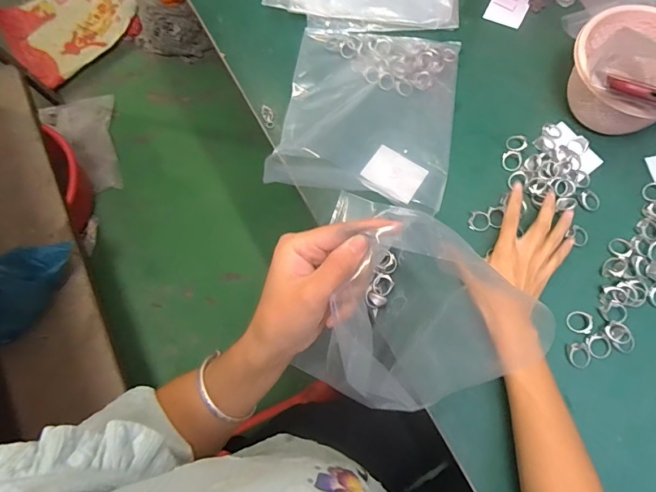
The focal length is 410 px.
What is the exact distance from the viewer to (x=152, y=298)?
4.323ft

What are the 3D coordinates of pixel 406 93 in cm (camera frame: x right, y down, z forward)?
(10.8, -20.7, 54.4)

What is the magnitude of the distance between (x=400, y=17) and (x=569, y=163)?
30.5cm

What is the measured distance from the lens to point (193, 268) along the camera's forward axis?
135.8 centimetres

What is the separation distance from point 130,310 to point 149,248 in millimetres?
198

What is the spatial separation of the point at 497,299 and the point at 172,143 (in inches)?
48.12

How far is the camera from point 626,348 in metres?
0.418

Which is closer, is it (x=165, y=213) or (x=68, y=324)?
(x=68, y=324)

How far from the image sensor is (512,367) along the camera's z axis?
0.382 m

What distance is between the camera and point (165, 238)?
4.394 feet

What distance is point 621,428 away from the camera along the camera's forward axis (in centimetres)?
40.1

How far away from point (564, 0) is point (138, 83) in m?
1.331

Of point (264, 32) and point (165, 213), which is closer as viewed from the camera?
point (264, 32)

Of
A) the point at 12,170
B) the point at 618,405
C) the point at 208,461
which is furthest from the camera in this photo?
the point at 12,170

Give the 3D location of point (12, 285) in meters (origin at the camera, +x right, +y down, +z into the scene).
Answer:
(-0.701, 0.089, 0.960)

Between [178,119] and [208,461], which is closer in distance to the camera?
[208,461]

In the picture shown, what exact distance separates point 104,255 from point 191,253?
0.258 m

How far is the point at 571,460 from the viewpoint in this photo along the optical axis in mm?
325

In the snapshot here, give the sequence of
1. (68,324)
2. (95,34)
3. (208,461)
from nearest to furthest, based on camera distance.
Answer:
(208,461) → (68,324) → (95,34)

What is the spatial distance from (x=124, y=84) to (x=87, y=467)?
4.931 feet

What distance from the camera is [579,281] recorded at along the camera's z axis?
45.1cm

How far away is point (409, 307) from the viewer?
1.461ft

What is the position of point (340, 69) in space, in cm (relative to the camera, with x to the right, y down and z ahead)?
(1.8, -24.4, 56.0)
